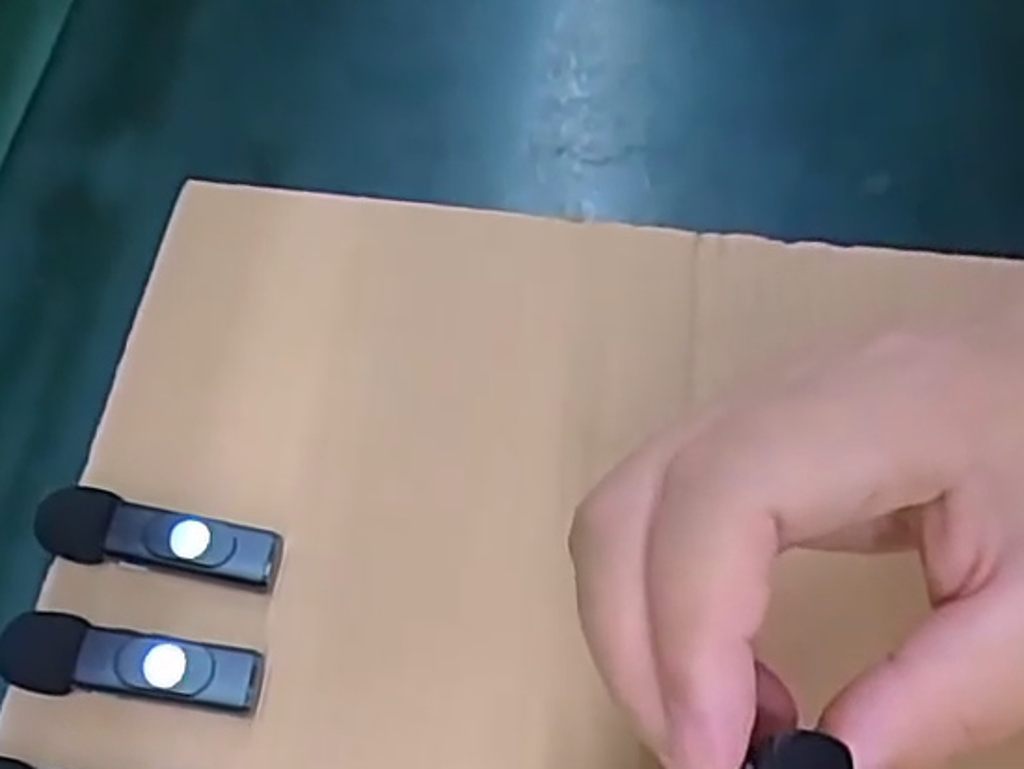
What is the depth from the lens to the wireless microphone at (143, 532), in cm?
28.7
